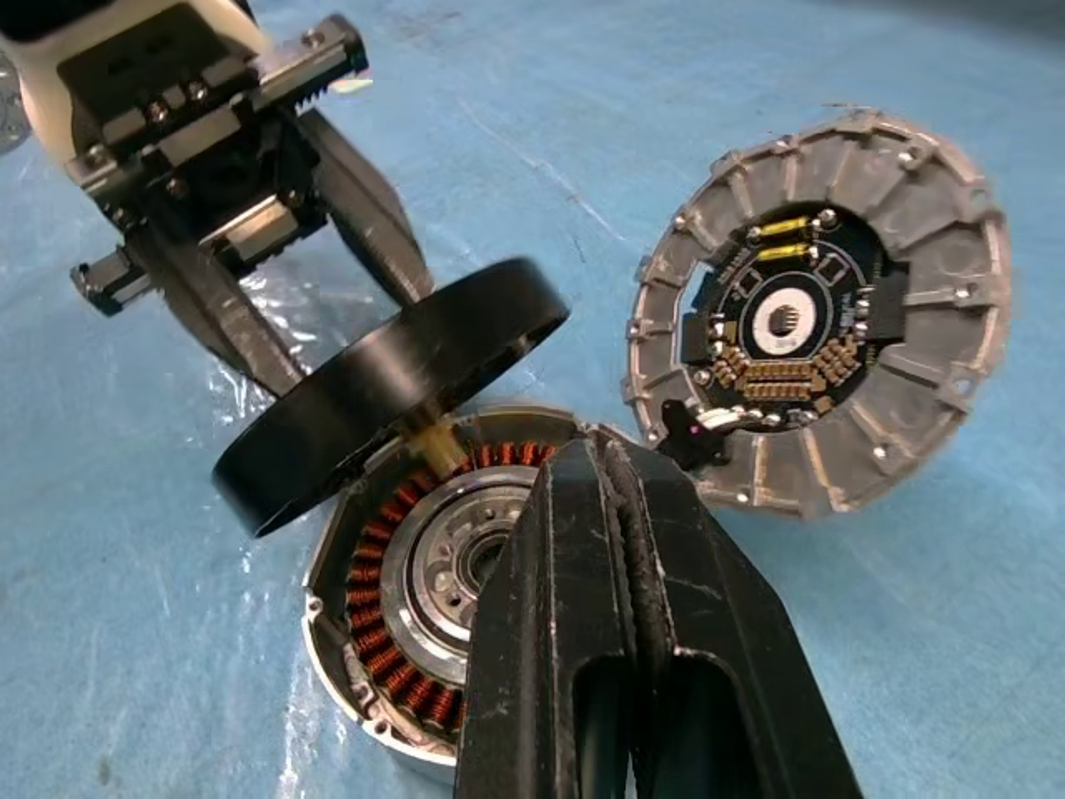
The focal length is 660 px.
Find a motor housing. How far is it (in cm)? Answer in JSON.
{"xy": [416, 598], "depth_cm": 16.4}
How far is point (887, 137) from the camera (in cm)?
13.5
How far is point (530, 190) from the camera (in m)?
0.32
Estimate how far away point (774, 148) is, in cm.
15.7
